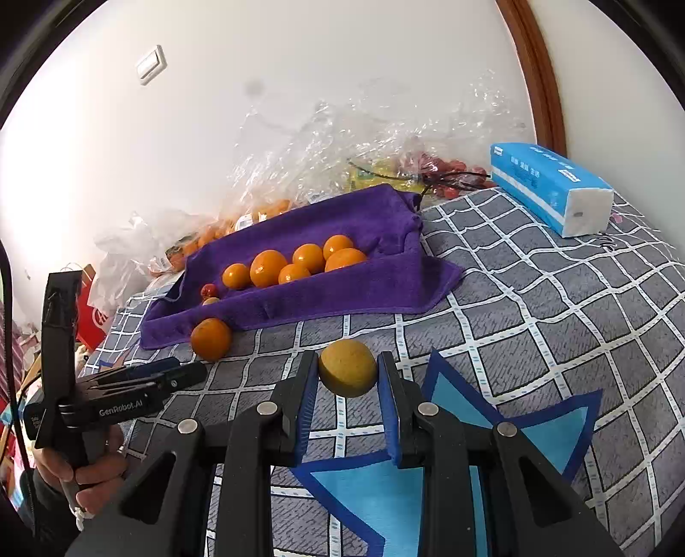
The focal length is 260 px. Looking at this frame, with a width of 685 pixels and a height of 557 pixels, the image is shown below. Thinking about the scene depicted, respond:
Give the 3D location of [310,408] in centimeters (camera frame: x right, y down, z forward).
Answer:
(-1.4, 4.2, 8.7)

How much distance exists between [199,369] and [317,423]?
0.122 metres

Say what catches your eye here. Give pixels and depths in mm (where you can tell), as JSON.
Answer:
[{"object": "blue tissue pack", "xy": [552, 184], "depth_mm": 181}, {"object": "yellow-brown round fruit", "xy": [348, 367], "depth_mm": 106}, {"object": "purple towel-lined tray", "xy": [385, 223]}, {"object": "small red tomato", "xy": [209, 290], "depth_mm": 300}]

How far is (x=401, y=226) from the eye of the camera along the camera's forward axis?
0.233 meters

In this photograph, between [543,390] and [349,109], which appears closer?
[543,390]

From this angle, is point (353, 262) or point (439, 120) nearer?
point (353, 262)

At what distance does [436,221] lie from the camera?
0.959 feet

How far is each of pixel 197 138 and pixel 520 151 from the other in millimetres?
605

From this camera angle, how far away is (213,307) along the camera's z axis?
233 millimetres

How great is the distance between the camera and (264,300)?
22.2 cm

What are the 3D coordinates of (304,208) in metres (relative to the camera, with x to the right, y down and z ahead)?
(-0.065, -0.126, 0.380)

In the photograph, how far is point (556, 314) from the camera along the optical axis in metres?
0.132

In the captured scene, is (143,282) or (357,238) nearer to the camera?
(357,238)

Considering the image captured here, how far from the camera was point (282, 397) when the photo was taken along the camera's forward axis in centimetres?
8.2

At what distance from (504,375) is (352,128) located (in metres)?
0.382

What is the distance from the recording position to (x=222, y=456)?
2.38 inches

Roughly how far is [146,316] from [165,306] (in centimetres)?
3.4

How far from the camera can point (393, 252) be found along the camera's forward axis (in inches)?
9.97
